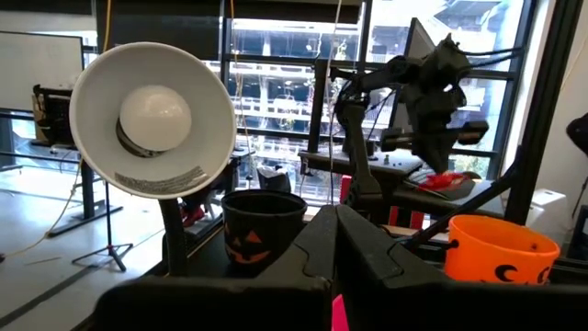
From the lens, the point at 81,126 is about 0.2 m away.
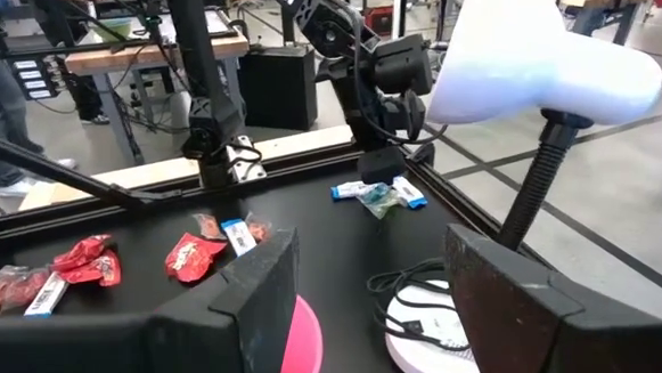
From the lens, the point at 652,309 is about 1.4 m away.
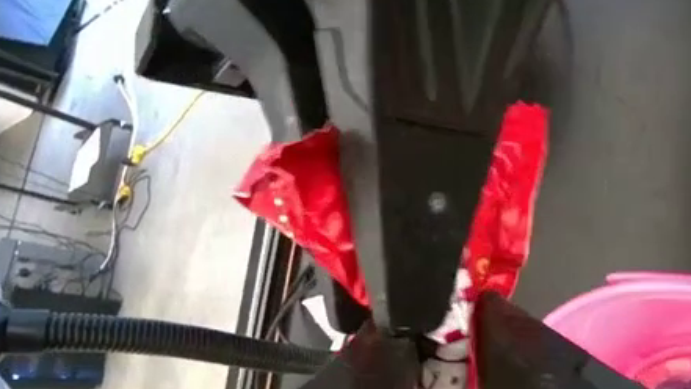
From the lens, the point at 193,286 is about 2.3 m away.
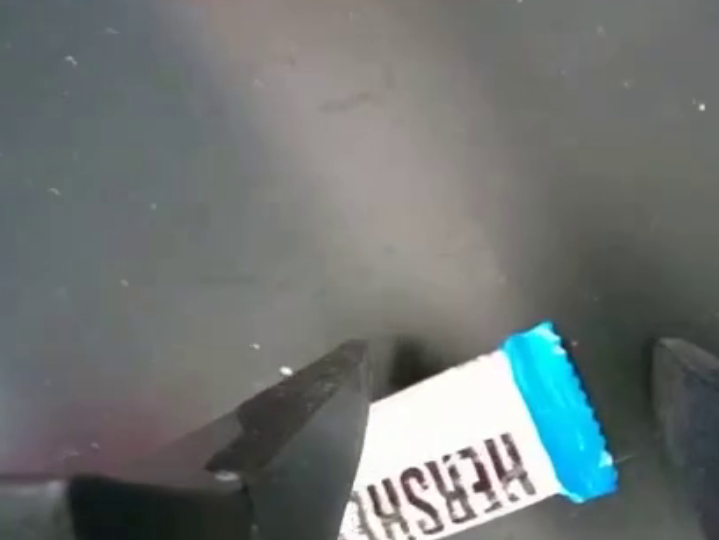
From the lens, the point at 312,280 is about 0.1 m away.
